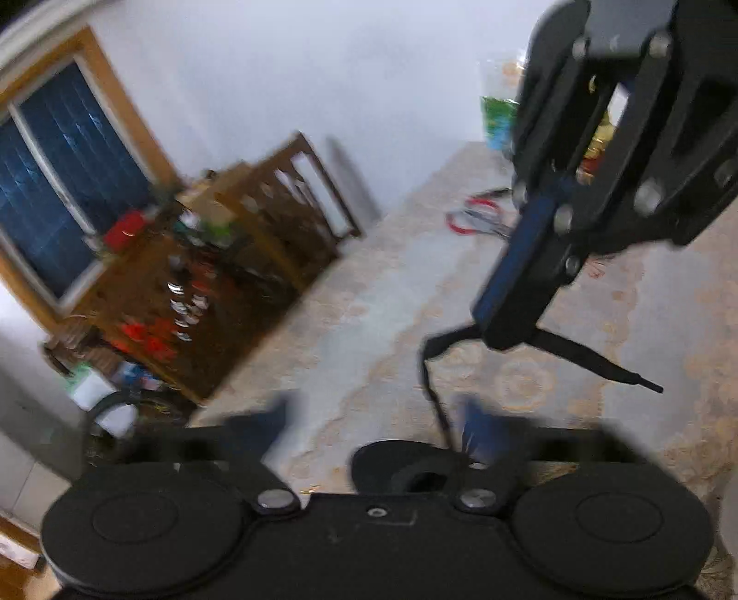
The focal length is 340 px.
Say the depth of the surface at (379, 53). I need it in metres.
Its depth is about 0.789 metres.

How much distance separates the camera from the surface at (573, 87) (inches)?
Somewhere near 3.3 inches.

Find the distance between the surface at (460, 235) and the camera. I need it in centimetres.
The camera is 56.3 centimetres from the surface at (460, 235).

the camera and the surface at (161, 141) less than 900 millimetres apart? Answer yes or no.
No

